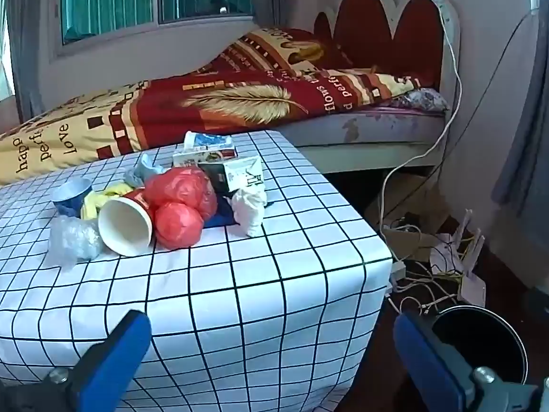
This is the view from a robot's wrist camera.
Q1. Would the red headboard at pixel (361, 33) have to move rightward in the picture to reach its centre?
A1. No.

Q2. Which half of the photo could be discarded by mistake without losing the part of the yellow cloth at pixel (97, 198), left or right?
A2. Right.

